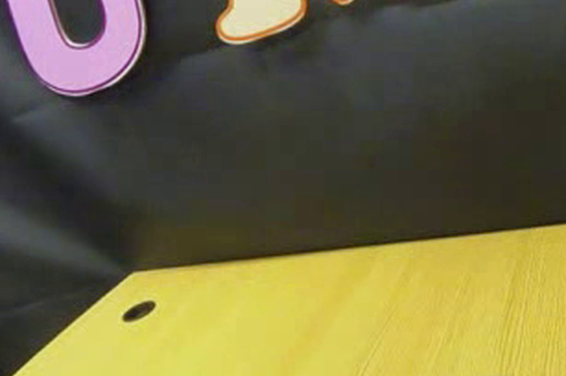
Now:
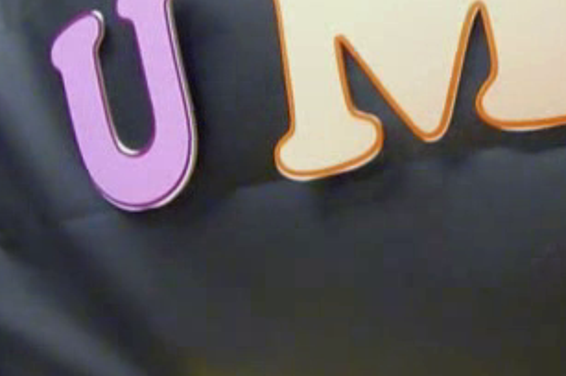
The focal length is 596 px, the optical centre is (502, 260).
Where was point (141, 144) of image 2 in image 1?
[90, 37]
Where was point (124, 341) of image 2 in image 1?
[74, 221]
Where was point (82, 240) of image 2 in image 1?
[31, 132]
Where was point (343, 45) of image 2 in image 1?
out of view
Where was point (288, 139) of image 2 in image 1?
[227, 13]
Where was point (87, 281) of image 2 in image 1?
[41, 169]
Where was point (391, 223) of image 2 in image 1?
[314, 70]
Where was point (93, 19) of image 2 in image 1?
out of view
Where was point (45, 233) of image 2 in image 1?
out of view
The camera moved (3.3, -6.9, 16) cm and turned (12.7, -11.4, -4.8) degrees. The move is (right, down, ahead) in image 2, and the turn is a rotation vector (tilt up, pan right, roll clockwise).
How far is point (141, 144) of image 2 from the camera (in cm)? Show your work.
Match in image 1: (90, 37)
Lens distortion: too large to triangulate
Depth by eye: about 57.1 cm
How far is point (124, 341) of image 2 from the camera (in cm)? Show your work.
Match in image 1: (74, 221)
Lens distortion: too large to triangulate
Depth by eye: about 67.8 cm
